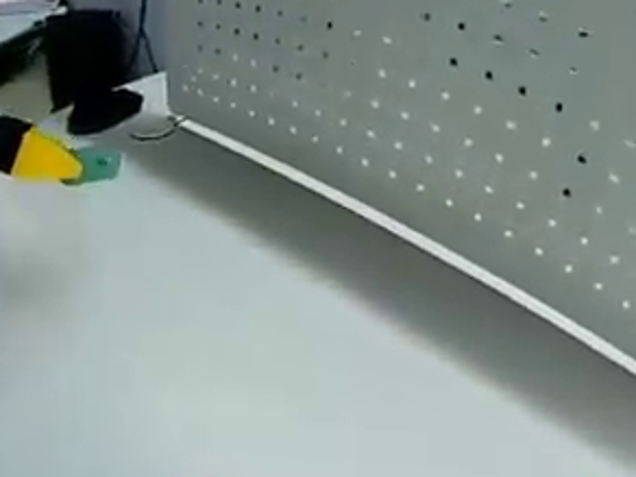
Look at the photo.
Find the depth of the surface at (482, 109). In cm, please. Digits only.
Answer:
29.0
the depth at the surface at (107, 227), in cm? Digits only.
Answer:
35.4
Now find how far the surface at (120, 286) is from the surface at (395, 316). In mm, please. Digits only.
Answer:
194
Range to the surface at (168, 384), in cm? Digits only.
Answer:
24.8
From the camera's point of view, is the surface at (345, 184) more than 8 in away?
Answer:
yes
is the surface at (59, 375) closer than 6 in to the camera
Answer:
no
